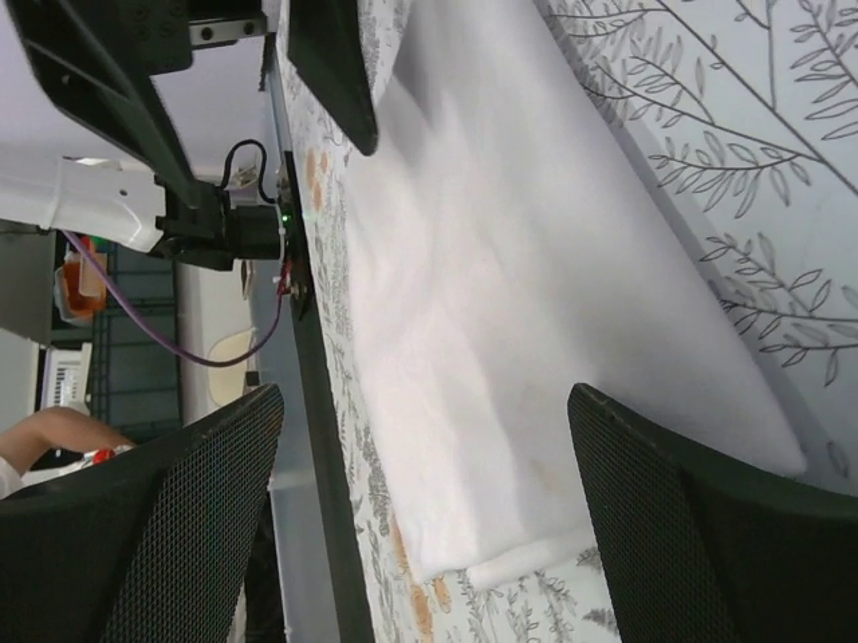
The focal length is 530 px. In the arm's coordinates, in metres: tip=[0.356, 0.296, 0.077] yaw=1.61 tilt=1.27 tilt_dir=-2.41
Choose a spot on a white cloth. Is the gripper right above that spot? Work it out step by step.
White cloth: pixel (519, 271)
Where the gripper would land: (547, 385)
Gap right in the image ≈ -0.013 m
Gap up in the image ≈ 0.037 m
Image right, in the arm's axes = (cos(yaw), sin(yaw)) = (cos(1.61), sin(1.61)) = (-0.039, 0.999)
Image up, in the arm's axes = (-sin(yaw), cos(yaw)) = (-0.999, -0.039)
Move = gap right · image right + gap up · image up = -0.013 · (-0.039, 0.999) + 0.037 · (-0.999, -0.039) = (-0.036, -0.014) m
Target = tip + move = (0.356, 0.296) + (-0.036, -0.014) = (0.320, 0.282) m
Length of the move = √((-0.036)² + (-0.014)²) = 0.039 m
Lined up (within 0.02 m)? 0.039 ≥ 0.02, so no
